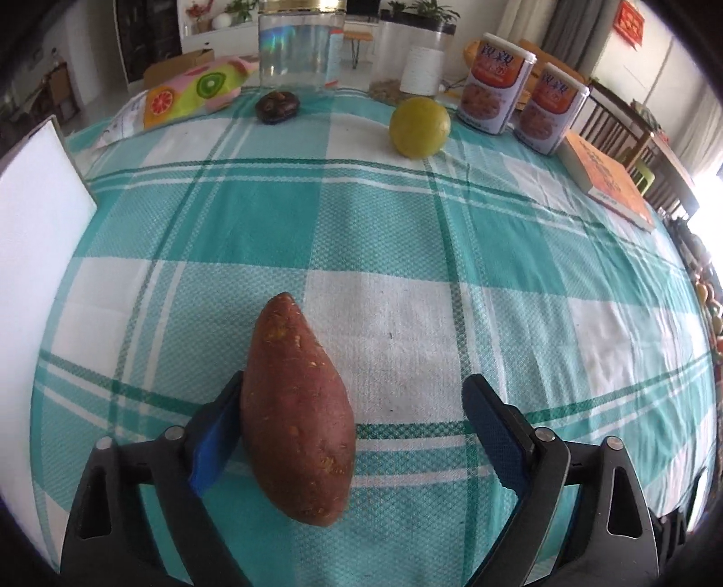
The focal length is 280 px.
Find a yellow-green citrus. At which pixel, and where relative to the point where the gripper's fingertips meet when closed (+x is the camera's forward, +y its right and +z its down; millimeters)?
[420,128], offset (42, 46, -159)

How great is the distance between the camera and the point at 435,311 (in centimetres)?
14.0

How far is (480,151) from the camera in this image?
0.753ft

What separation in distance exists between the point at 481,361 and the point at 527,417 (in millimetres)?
42

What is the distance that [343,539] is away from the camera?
8.5 centimetres

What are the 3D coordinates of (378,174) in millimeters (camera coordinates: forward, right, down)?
(186, 14, -89)

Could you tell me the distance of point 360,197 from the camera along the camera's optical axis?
17.2cm

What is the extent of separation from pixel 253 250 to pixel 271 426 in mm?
100

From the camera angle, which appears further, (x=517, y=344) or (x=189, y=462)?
(x=517, y=344)

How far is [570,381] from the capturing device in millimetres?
129

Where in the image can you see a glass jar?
(301, 45)

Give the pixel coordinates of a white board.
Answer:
(36, 226)

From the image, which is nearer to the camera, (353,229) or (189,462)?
(189,462)

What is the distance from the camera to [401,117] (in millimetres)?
174

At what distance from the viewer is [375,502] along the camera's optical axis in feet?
0.311

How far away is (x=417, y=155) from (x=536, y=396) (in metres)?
0.187

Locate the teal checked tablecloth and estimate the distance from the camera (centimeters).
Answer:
(407, 235), 16.2 centimeters

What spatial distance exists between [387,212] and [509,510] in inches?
7.30

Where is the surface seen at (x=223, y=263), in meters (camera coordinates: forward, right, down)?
(0.139, -0.074, -0.019)

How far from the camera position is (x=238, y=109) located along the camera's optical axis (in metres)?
0.224

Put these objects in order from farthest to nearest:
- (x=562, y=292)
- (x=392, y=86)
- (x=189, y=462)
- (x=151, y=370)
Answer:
(x=392, y=86) > (x=562, y=292) > (x=151, y=370) > (x=189, y=462)

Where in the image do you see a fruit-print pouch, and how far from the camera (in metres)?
(190, 93), 0.191 metres

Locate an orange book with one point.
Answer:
(610, 181)
